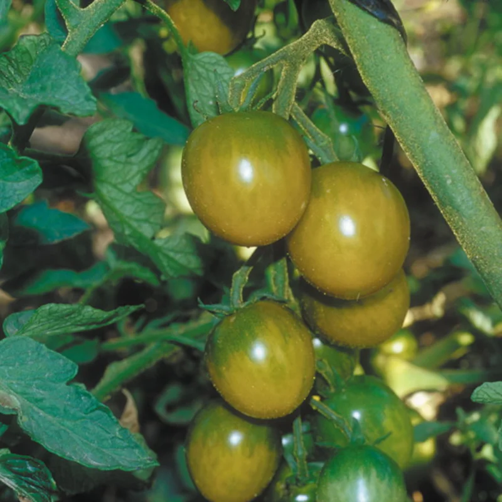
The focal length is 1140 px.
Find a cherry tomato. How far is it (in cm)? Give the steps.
Pixel: (351, 231)
Endpoints: (342, 297), (359, 164)
Size in the image = √((359 − 342)² + (297 − 164)²) = 134 px
Physical size ≈ 3.3 cm
Depth = focal length × physical size ÷ size in the image = 1140 × 3.3 ÷ 134 = 28.1 cm
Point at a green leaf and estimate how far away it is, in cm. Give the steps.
Pixel: (132, 204)
Endpoints: (96, 123), (179, 275)
Size in the image = √((179 − 96)² + (275 − 123)²) = 173 px
Physical size ≈ 5.0 cm
Depth = focal length × physical size ÷ size in the image = 1140 × 5.0 ÷ 173 = 32.9 cm
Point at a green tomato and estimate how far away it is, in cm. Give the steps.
Pixel: (246, 176)
Endpoints: (220, 115), (274, 241)
Size in the image = √((274 − 220)² + (241 − 115)²) = 137 px
Physical size ≈ 3.2 cm
Depth = focal length × physical size ÷ size in the image = 1140 × 3.2 ÷ 137 = 26.6 cm
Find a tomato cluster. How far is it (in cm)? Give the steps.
Pixel: (285, 342)
Endpoints: (243, 4), (311, 497)
Size in the image = √((311 − 243)² + (497 − 4)²) = 498 px
Physical size ≈ 12.5 cm
Depth = focal length × physical size ÷ size in the image = 1140 × 12.5 ÷ 498 = 28.6 cm
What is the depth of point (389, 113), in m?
0.27
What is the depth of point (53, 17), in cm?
28.9
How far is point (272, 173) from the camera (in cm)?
26.3
